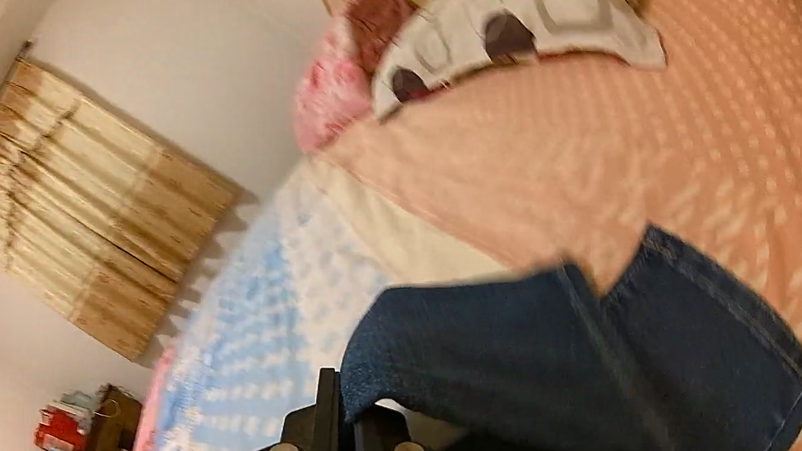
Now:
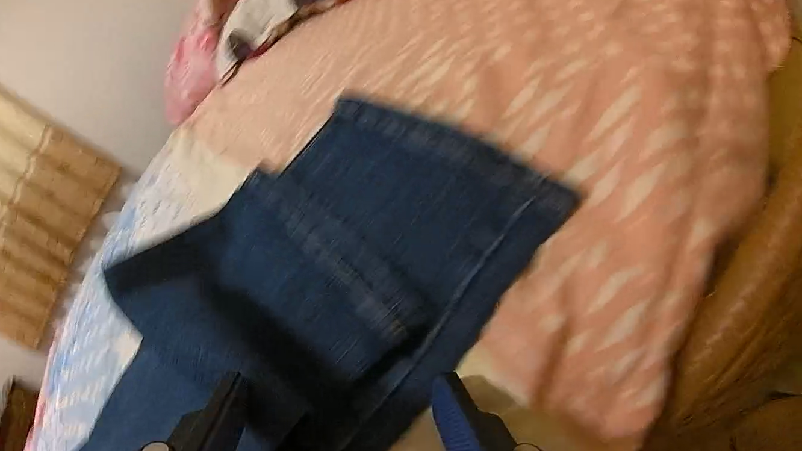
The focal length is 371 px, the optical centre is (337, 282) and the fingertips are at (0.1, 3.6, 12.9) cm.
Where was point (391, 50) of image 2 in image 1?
[677, 172]
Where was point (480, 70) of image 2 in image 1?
[769, 234]
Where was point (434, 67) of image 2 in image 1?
[731, 214]
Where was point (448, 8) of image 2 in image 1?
[716, 129]
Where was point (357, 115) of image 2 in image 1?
[673, 261]
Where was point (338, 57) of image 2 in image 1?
[605, 156]
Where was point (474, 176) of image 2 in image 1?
[775, 355]
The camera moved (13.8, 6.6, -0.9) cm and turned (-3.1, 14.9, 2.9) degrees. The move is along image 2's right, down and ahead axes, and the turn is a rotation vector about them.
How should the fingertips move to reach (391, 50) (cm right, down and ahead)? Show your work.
In image 1: (677, 172)
Lens distortion: too large to triangulate
Depth: about 22.0 cm
Right of the camera: about 3.8 cm
Down from the camera: about -16.3 cm
From the fingertips = (right, down, depth) - fingertips = (3.8, -16.3, 22.0) - (0.1, 3.6, 12.9) = (3.7, -19.9, 9.1) cm
Would closing now pinch that exact spot? no
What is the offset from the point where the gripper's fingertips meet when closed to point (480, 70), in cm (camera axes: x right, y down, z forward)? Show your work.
In image 1: (769, 234)
Lens distortion: large, but it mostly cancels out here
Without the rotation = (769, 234) rotated by (3.1, -14.9, -2.9) degrees = (591, 210)
Disparity in y = 210 - 70 = 140 px
Pixels from centre = 210 - 282 = -72 px
Depth = (focal length * move down - pixels from centre * move ahead) / disparity = (371 * 6.6 - (-72) * (-0.9)) / 140 = (2448.6 - 64.8) / 140 = 2383.8 / 140 = 17.0 cm
Right of the camera: about 8.0 cm
Down from the camera: about -11.8 cm
From the fingertips = (right, down, depth) - fingertips = (8.0, -11.8, 17.0) - (0.1, 3.6, 12.9) = (7.9, -15.4, 4.1) cm
Would closing now pinch that exact spot? no
